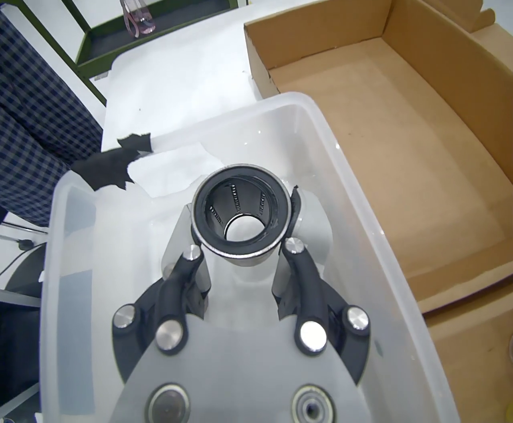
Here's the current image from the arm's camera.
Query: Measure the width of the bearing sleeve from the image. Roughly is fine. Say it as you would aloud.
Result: Five centimetres.
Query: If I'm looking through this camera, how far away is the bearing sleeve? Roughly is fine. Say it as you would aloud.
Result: Nine centimetres.
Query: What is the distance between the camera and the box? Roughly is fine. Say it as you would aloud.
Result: Twenty centimetres.
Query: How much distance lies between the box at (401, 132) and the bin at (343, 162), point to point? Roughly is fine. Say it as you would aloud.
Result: Seventeen centimetres.
